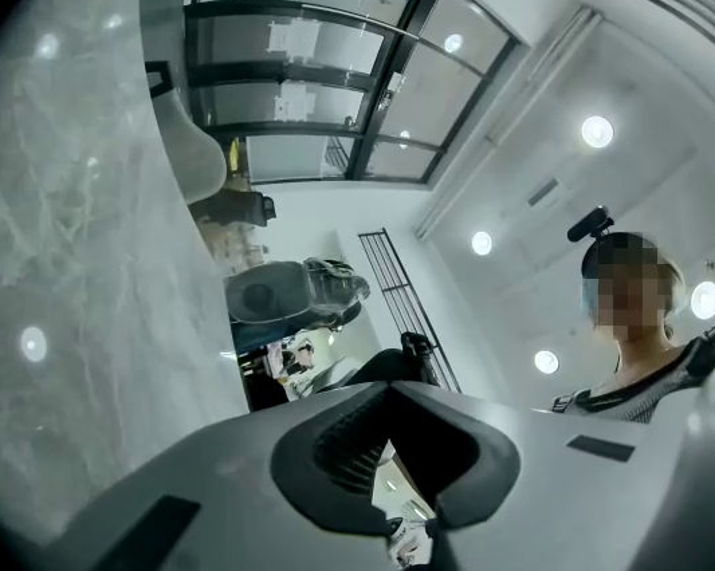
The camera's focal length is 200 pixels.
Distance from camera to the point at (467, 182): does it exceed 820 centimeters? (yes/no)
No
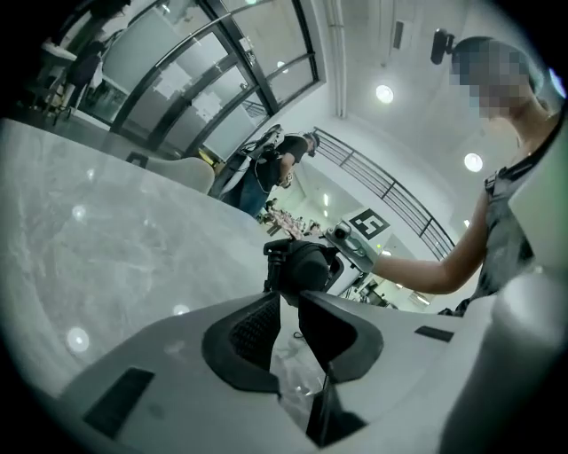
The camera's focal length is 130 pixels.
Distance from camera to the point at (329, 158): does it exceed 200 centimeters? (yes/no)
Yes
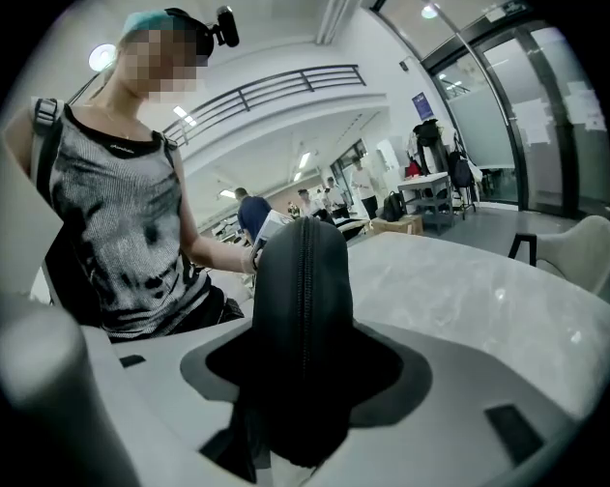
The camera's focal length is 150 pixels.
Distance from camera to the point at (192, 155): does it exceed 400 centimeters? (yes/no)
No
